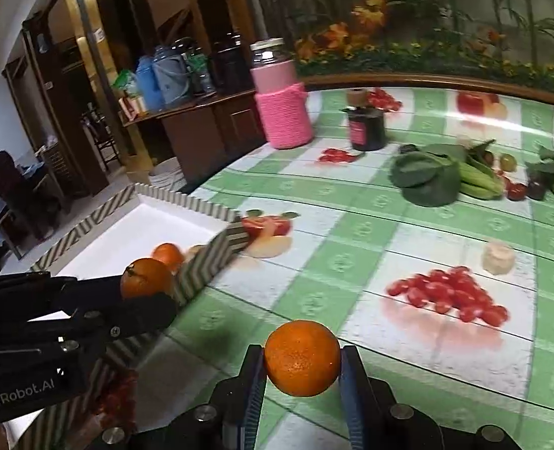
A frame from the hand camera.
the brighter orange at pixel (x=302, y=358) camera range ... 10 centimeters
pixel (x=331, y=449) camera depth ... 13 centimeters
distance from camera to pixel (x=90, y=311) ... 11 centimeters
